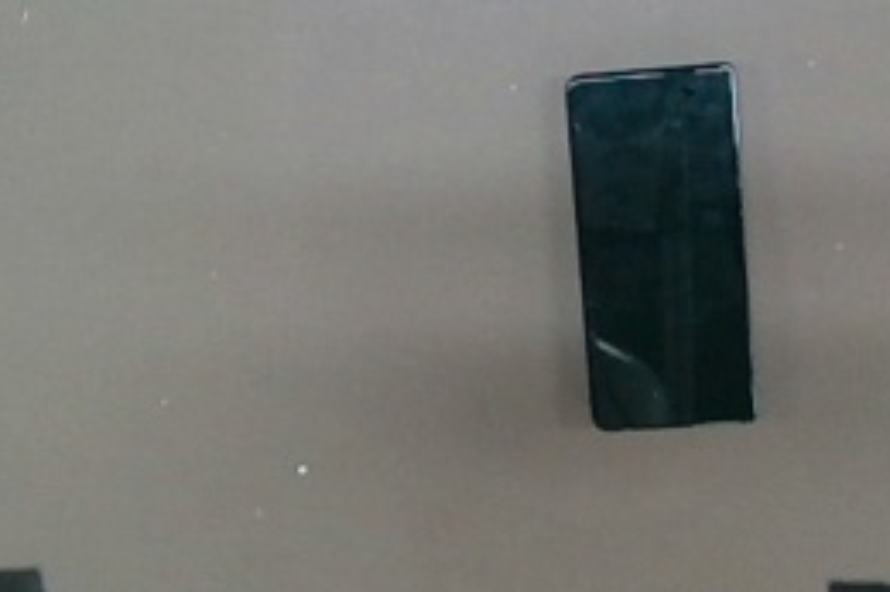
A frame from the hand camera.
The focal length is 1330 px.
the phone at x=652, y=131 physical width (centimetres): 6.9
